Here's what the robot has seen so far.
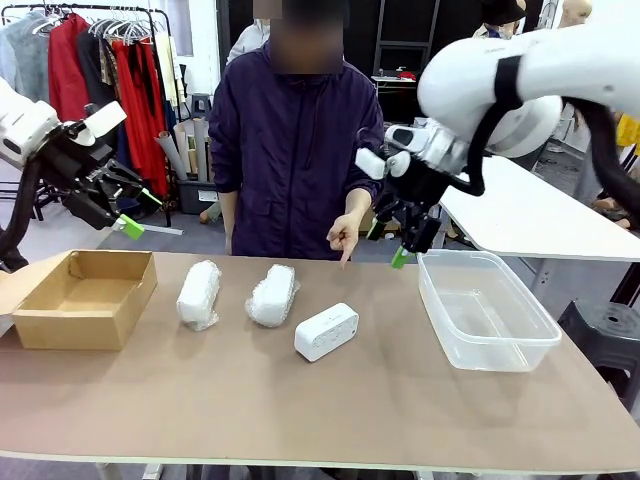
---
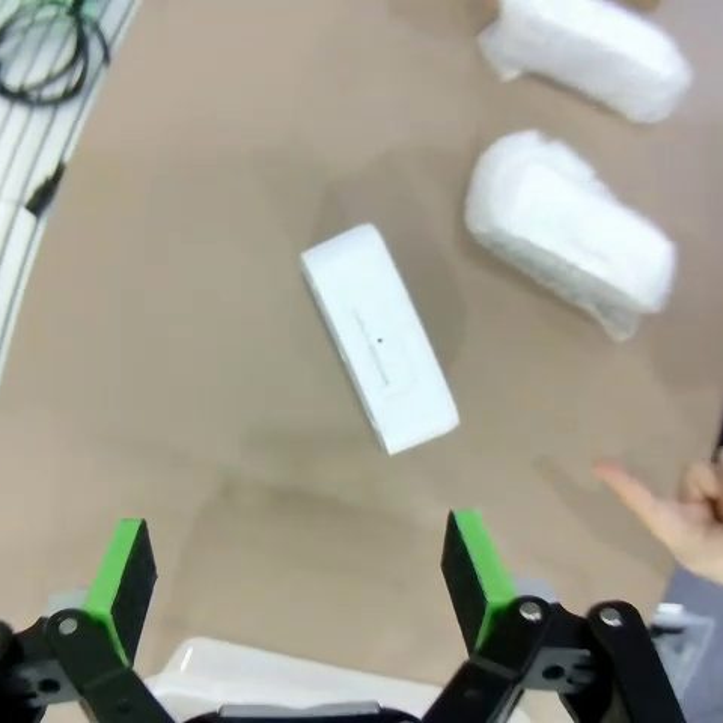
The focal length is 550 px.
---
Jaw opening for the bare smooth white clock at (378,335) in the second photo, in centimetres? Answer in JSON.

{"value_cm": 5.1}

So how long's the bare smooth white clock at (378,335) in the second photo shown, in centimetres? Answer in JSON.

{"value_cm": 13.3}

